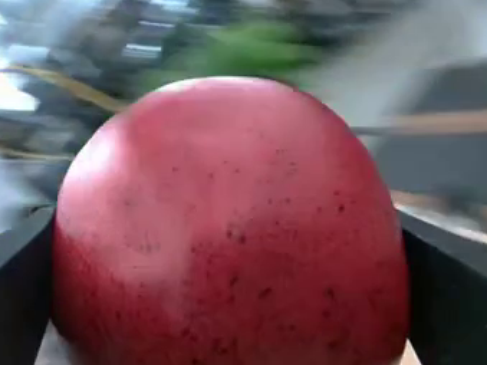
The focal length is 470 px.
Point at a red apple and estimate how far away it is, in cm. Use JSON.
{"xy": [230, 268], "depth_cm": 7.4}
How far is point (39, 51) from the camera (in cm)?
387.0
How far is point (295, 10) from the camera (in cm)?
410.3
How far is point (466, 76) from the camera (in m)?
2.388
